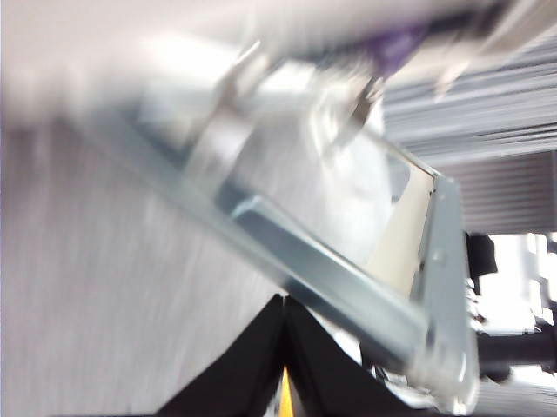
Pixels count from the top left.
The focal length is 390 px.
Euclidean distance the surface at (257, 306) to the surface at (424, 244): 7.9 in
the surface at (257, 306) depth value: 13.7 in
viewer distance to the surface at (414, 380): 4.6 in
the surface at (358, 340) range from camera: 4.7 in
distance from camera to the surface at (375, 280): 5.2 in
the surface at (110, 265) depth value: 8.4 in
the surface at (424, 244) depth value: 7.2 in
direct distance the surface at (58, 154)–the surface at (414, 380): 7.1 in
